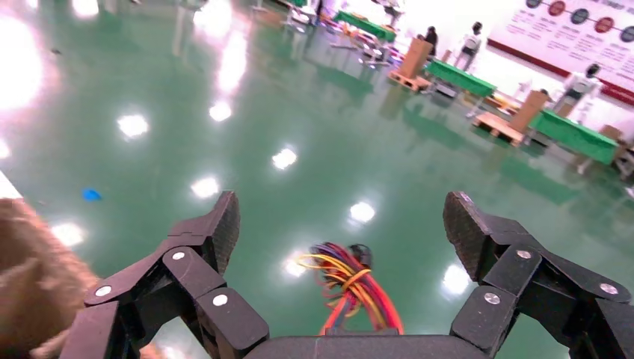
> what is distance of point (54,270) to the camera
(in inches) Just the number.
11.5
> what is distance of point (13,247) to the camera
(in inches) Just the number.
12.0
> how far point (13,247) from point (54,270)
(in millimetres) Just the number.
53
